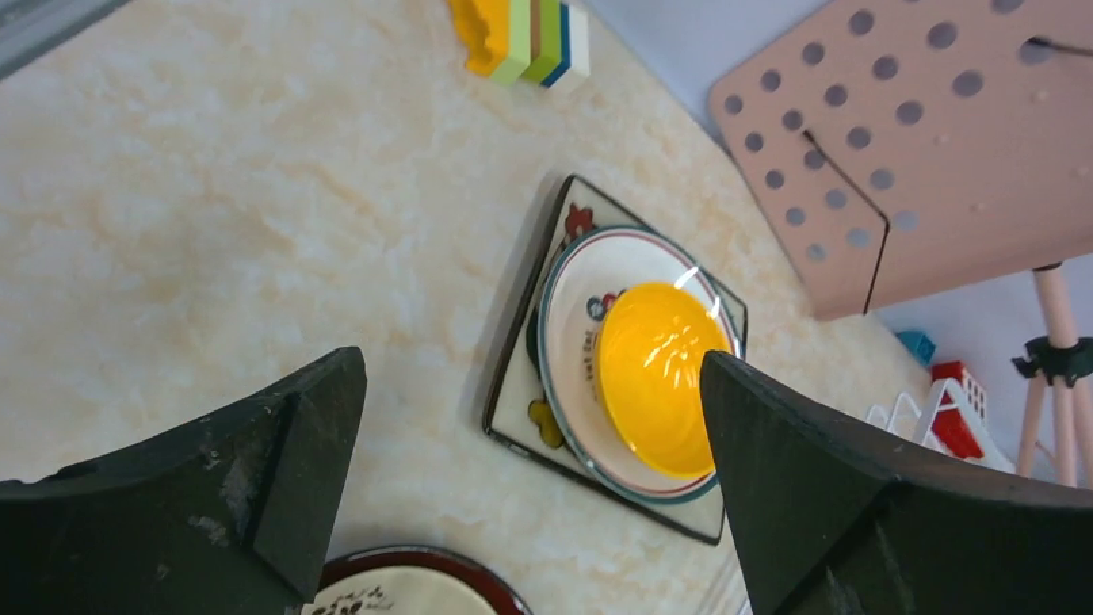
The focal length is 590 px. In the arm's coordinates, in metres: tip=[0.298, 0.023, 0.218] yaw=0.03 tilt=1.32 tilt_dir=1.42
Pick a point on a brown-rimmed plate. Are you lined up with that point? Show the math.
Brown-rimmed plate: pixel (420, 556)
Where the gripper would land if lowered vertically: (310, 450)
Error right in the image ≈ 0.056 m
Error up in the image ≈ -0.051 m
Image right, in the arm's axes = (cos(yaw), sin(yaw)) = (cos(0.03), sin(0.03)) = (1.000, 0.030)
Image up, in the arm's axes = (-sin(yaw), cos(yaw)) = (-0.030, 1.000)
Move = error right × image right + error up × image up = 0.056 × (1.000, 0.030) + (-0.051) × (-0.030, 1.000) = (0.058, -0.049) m
Goal = tip + move = (0.298, 0.023) + (0.058, -0.049) = (0.356, -0.026) m
Distance to move = √(0.058² + (-0.049)²) = 0.076 m
Lined up (within 0.02 m)? 0.076 ≥ 0.02, so no
